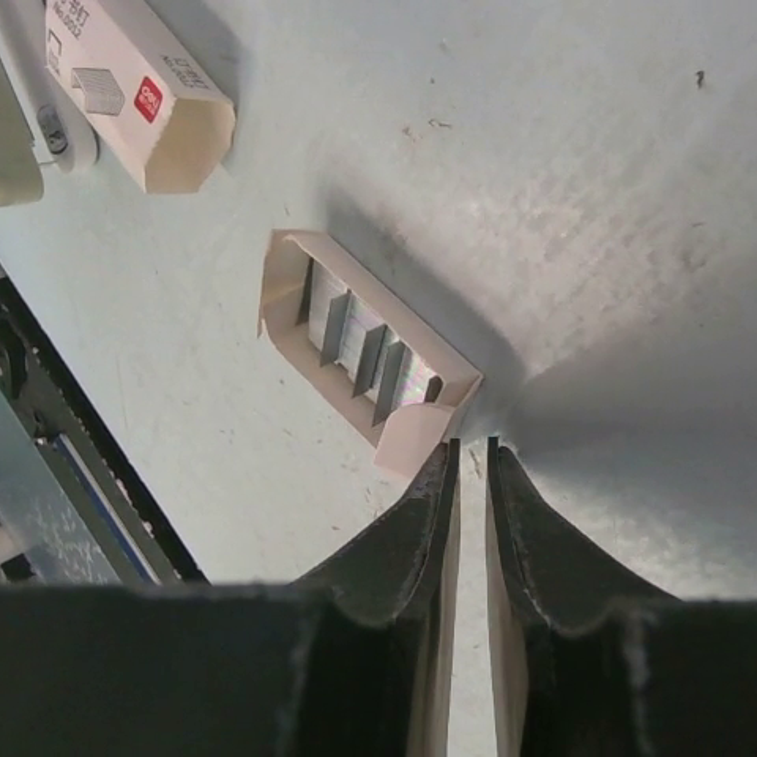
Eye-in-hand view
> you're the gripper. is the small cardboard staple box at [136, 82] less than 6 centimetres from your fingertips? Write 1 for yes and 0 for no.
0
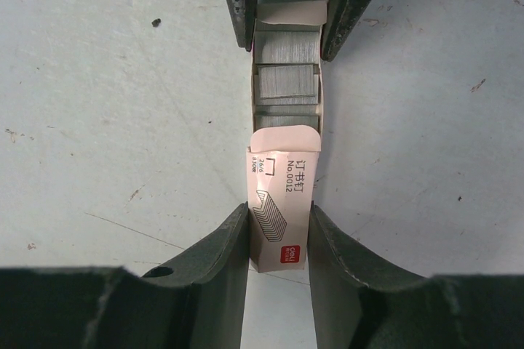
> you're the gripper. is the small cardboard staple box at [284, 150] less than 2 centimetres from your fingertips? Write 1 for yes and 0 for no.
0
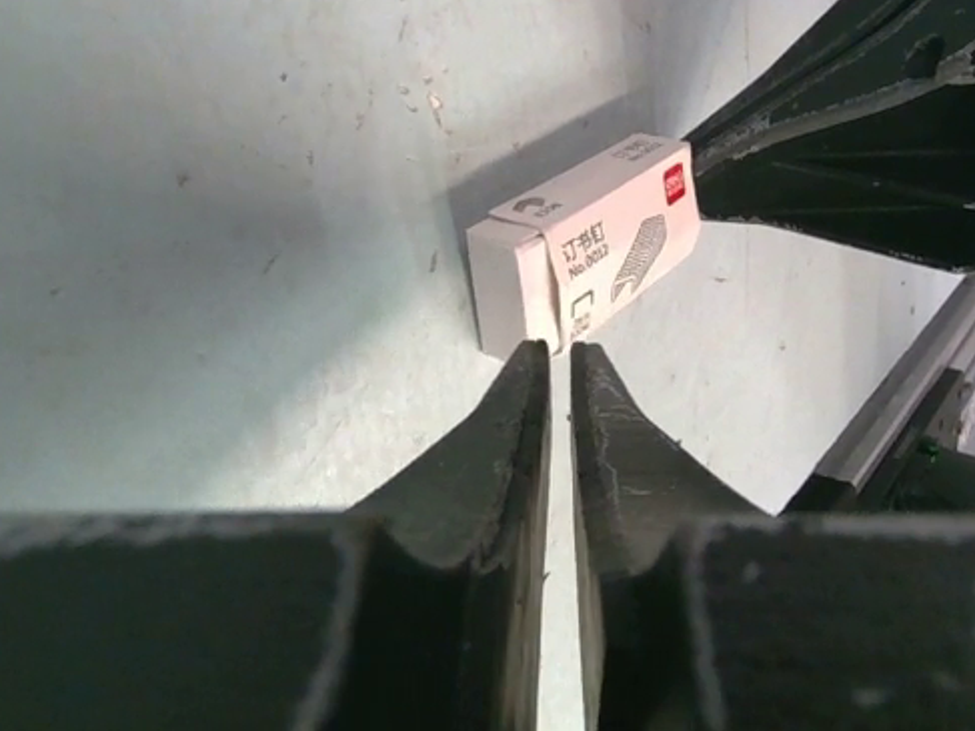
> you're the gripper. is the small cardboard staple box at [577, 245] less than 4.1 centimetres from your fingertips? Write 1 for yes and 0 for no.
1
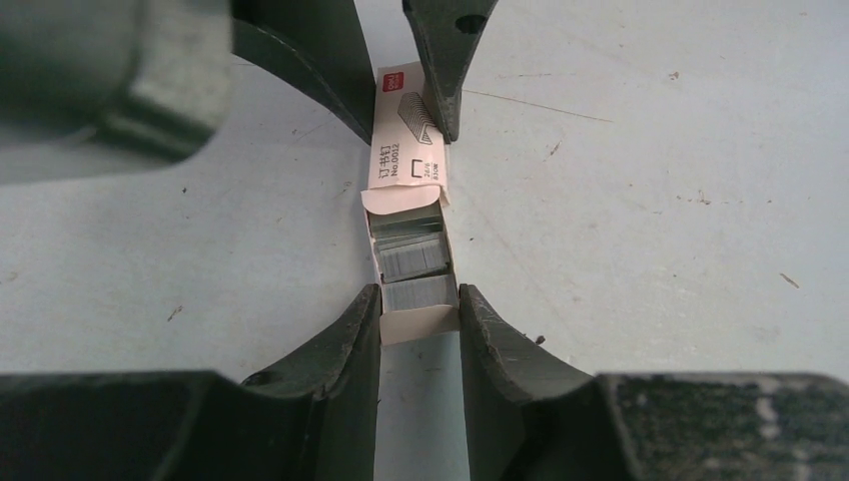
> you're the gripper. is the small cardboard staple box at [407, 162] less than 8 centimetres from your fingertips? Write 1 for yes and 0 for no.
1
